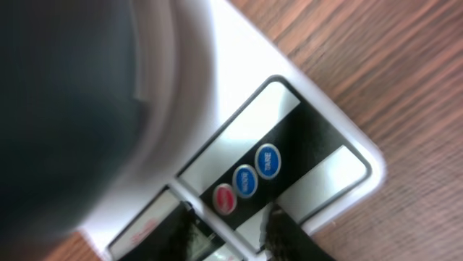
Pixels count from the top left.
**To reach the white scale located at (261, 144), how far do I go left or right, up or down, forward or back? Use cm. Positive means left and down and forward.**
-1.3, -2.3, 1.7

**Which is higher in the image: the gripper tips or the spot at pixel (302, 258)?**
the gripper tips

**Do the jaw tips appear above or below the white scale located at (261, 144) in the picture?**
below

